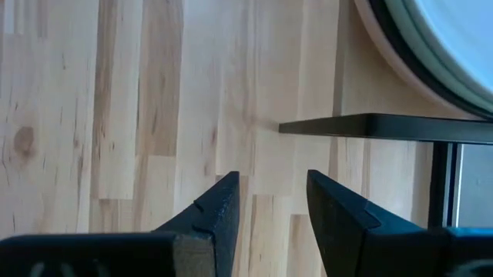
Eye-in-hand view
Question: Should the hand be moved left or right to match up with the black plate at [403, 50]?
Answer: Right!

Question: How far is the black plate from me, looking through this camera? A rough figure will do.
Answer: It's about 11 centimeters away.

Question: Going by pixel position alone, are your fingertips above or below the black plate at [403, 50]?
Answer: The fingertips appear below the black plate at [403, 50] in the photo.

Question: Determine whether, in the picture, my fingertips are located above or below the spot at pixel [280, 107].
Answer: In the picture, the fingertips are below the spot at pixel [280, 107].

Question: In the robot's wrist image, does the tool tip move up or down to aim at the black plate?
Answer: I'd say up.

